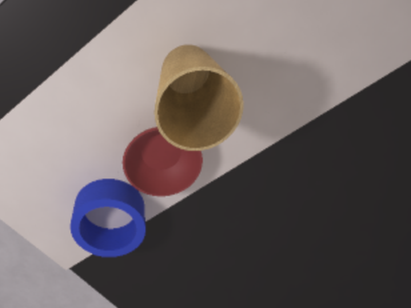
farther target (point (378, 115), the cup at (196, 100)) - Point (378, 115)
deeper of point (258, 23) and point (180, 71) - Point (258, 23)
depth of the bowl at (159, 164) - 519 mm
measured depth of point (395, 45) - 495 mm
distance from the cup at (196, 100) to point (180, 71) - 108 mm
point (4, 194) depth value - 509 mm
